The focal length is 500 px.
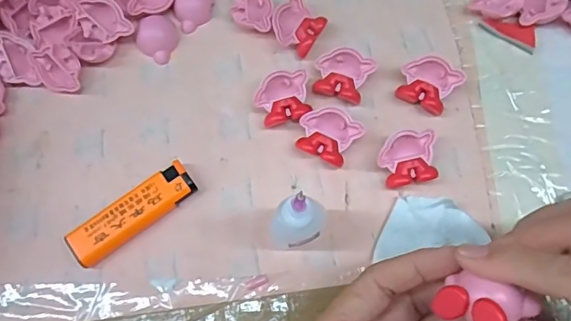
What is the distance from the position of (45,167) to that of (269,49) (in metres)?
0.17

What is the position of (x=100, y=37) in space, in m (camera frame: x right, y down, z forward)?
(-0.123, -0.082, 0.330)

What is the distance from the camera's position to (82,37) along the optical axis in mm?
328

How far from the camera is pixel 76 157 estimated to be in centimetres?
32.2

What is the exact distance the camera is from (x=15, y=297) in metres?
0.30

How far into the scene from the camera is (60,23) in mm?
344

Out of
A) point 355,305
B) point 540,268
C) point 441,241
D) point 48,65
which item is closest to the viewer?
point 540,268

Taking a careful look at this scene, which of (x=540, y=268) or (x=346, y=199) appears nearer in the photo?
(x=540, y=268)

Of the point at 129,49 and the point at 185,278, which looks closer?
the point at 185,278

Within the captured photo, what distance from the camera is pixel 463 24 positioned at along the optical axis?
341mm

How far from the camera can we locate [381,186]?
30.8 cm

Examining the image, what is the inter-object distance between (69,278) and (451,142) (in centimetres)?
25.0

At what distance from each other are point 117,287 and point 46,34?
0.589 feet

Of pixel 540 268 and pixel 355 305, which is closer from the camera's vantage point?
pixel 540 268

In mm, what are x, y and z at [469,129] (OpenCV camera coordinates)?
(118, -20, 319)

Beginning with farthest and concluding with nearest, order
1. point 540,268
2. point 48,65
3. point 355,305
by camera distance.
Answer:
point 48,65 → point 355,305 → point 540,268

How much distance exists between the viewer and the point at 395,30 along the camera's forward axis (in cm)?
34.4

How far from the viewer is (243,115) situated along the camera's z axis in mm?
327

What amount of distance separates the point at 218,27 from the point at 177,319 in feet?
0.64

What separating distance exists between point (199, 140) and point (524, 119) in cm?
21.0

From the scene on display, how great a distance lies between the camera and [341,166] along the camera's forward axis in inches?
12.25

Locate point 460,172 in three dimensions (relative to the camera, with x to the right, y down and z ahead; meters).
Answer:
(0.109, 0.007, 0.311)

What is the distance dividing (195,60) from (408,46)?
146mm
